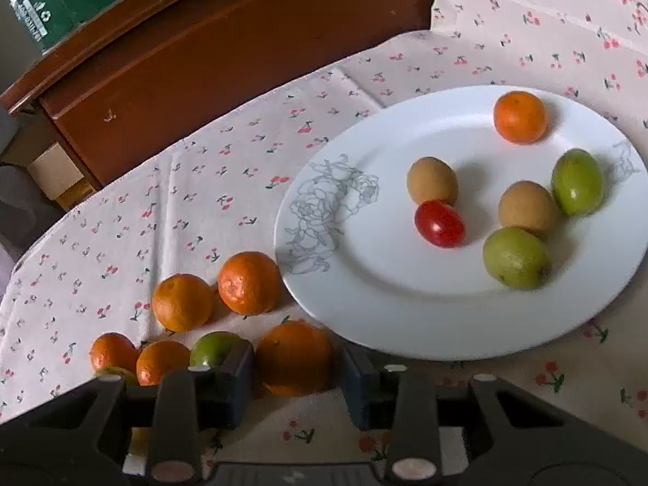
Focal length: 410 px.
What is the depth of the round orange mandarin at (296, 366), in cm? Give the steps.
Actual size ≈ 2.9 cm
Opposite edges: (296, 320), (296, 397)
Size in the image = 397 - 320 = 77 px
Depth = focal length × actual size / size in the image = 410 × 2.9 / 77 = 15.4 cm
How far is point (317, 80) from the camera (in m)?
0.386
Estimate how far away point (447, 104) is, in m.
0.255
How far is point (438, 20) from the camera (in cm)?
35.5
